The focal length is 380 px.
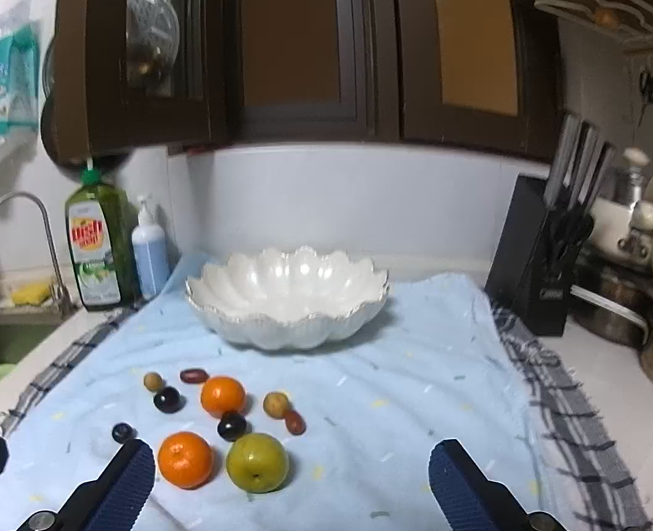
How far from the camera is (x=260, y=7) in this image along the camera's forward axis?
666 mm

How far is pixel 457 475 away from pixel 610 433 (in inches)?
14.68

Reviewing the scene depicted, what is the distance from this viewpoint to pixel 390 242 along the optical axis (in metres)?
0.67

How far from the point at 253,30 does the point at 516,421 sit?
81.6 cm

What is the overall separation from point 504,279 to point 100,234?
0.66 meters

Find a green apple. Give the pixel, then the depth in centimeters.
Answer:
[257, 462], 24.2 centimeters

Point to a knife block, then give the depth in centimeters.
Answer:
(543, 273), 49.5 centimeters

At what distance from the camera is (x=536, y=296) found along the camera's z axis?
0.50 m

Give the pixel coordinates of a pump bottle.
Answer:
[150, 255]

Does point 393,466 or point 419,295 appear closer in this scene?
point 393,466

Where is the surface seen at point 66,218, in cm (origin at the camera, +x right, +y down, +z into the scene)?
(-42.7, -9.8, 52.6)

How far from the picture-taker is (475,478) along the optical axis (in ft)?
0.27

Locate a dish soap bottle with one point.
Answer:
[94,245]

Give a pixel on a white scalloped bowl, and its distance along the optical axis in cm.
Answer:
(287, 298), 60.8 cm

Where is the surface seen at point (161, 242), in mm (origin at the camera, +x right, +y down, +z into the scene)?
(-281, -48, 612)

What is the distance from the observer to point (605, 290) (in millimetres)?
505

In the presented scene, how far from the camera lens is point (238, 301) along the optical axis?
0.58 meters

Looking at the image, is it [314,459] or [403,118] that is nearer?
[314,459]

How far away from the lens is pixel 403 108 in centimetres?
66.1

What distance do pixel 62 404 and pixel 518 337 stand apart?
604 millimetres

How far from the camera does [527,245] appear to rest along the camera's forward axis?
19.72 inches

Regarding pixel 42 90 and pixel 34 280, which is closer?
pixel 42 90
